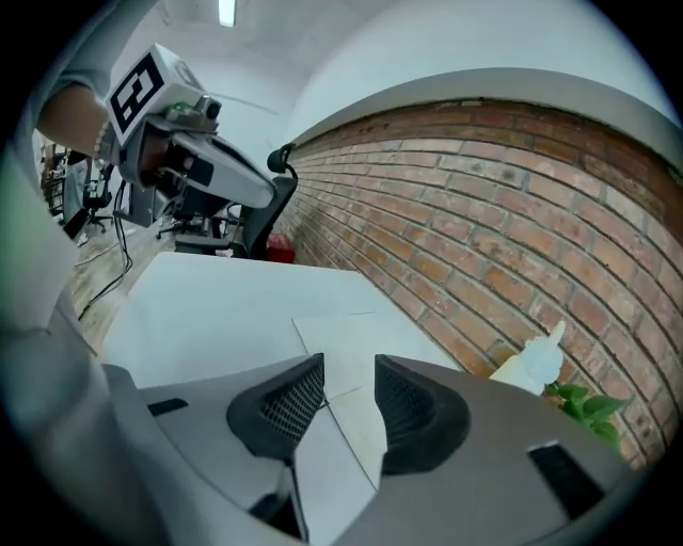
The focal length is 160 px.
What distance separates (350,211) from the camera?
0.724 m

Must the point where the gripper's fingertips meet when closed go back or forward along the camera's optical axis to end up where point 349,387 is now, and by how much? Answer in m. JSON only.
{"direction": "forward", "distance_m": 0.094}

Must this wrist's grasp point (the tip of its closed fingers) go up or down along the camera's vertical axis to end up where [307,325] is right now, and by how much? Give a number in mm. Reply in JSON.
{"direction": "down", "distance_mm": 46}

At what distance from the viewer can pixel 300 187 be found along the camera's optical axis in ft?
4.483

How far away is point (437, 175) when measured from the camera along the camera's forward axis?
1.307 feet

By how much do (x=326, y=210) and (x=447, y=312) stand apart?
0.816m

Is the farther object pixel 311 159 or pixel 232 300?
pixel 311 159

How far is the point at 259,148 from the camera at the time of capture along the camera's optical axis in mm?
2327

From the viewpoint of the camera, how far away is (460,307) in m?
0.332

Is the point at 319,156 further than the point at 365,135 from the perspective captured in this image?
Yes

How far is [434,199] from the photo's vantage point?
40.5 centimetres

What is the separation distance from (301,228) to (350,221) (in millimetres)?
599

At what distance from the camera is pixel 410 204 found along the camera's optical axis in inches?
18.58

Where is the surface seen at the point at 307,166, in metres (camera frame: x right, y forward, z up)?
(-0.321, 1.301, 0.970)

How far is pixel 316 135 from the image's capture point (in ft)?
3.804

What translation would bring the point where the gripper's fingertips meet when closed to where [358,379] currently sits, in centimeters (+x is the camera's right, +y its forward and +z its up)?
(3.0, 11.1, -11.1)

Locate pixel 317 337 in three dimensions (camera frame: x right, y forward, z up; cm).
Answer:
(-4.4, 26.7, -11.5)

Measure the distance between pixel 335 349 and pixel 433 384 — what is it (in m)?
0.218

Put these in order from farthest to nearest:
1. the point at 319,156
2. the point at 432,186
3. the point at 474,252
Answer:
the point at 319,156 > the point at 432,186 > the point at 474,252

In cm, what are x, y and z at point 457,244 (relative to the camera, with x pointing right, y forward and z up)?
(29.0, 35.2, 6.9)

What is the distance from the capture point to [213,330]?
194 millimetres

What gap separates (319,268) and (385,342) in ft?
1.012

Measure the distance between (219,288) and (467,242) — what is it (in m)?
0.558

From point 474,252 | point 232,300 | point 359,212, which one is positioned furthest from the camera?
point 359,212

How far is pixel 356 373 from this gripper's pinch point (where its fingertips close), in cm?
16.4

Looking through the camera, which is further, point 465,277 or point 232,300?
point 465,277

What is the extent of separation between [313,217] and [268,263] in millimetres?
730
